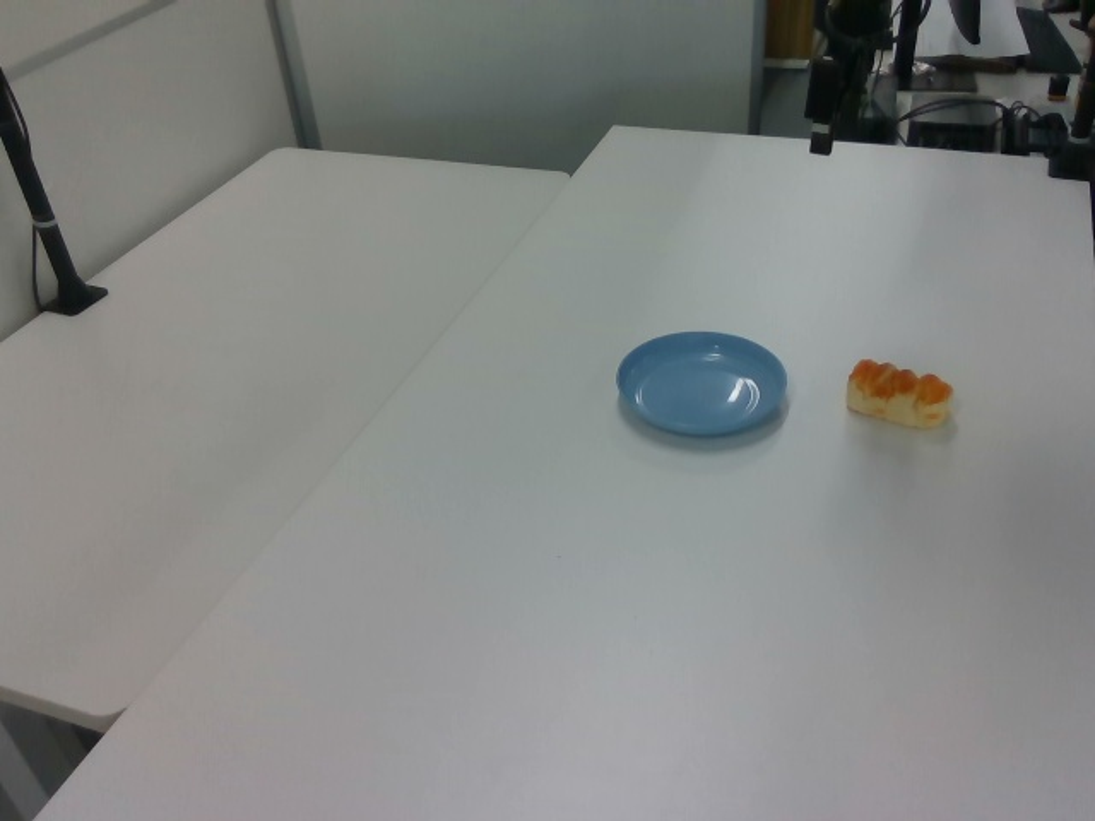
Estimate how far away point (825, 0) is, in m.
0.994
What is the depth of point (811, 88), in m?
1.010
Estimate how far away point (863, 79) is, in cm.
109.2
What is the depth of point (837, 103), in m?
1.029
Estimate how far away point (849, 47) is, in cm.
100.8
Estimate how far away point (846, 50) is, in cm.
100.7
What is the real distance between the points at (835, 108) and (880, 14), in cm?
9.3
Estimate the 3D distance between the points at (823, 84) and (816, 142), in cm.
6.8
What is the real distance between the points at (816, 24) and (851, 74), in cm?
5.9
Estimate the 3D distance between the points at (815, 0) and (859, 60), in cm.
7.3
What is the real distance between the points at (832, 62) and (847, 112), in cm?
14.3
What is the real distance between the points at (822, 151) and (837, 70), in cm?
9.1
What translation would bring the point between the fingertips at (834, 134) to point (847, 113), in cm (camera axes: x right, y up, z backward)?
2.2, 2.9, -2.5
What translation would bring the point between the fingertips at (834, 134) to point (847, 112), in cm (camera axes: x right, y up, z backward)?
2.1, 3.0, -2.4
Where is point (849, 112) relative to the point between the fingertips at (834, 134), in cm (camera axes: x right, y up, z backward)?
2.3, 3.0, -2.3
